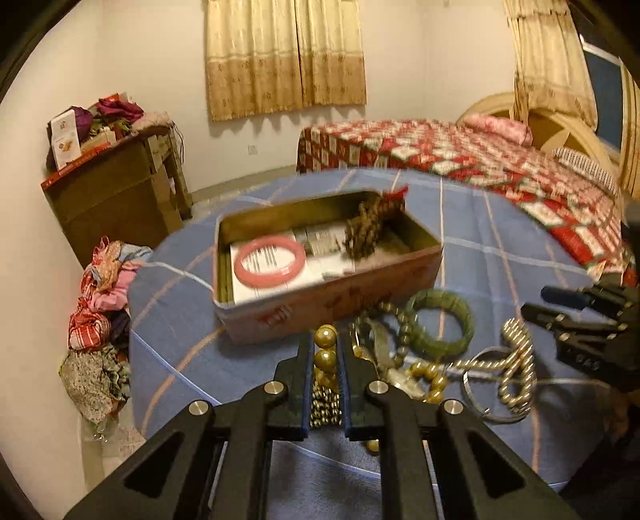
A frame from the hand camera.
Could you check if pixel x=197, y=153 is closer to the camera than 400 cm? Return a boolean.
true
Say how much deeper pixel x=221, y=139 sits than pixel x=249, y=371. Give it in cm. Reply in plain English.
With pixel x=249, y=371 set to zero depth, pixel x=221, y=139 sits at 165.8 cm.
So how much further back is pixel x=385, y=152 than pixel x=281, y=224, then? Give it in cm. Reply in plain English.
In this image, pixel x=385, y=152 is behind pixel x=281, y=224 by roughly 45.8 cm.
